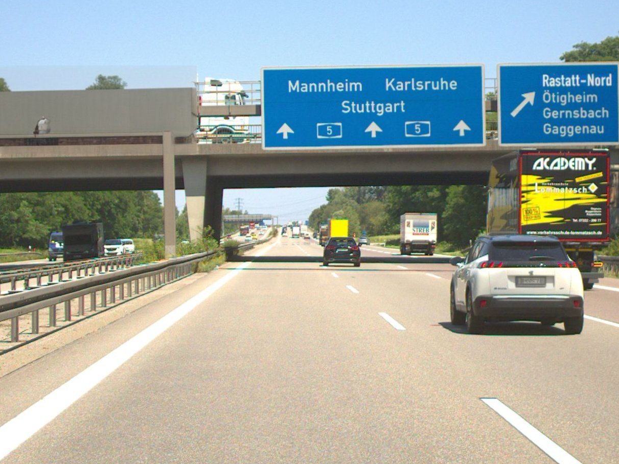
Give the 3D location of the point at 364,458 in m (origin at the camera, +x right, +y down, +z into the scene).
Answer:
(0.38, 1.54, 11.95)

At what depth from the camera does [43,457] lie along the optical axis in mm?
11828

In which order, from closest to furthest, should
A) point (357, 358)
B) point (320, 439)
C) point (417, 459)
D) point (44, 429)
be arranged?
1. point (417, 459)
2. point (320, 439)
3. point (44, 429)
4. point (357, 358)

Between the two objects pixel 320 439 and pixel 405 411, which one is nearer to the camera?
pixel 320 439

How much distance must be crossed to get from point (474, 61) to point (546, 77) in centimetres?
314

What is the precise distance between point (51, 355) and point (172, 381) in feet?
12.4

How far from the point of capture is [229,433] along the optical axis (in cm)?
1328

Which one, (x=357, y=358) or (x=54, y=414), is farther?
(x=357, y=358)

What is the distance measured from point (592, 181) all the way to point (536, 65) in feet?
89.7

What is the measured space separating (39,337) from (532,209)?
2526cm

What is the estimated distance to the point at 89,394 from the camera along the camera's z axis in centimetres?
1642

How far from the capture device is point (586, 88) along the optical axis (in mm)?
74636

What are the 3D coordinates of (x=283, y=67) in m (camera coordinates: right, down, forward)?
(-1.10, -6.99, 74.70)

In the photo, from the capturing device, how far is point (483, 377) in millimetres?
18765

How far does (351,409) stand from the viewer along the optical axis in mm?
15238

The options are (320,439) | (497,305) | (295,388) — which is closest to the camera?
(320,439)

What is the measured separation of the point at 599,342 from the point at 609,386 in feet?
23.5

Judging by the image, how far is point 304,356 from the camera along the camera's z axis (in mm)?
21564

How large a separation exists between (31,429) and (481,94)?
2455 inches

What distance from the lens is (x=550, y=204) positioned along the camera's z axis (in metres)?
48.0

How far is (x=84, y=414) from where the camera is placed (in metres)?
14.6

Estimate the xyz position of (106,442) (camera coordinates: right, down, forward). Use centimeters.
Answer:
(-147, 152, 1265)

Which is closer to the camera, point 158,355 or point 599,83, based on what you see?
point 158,355
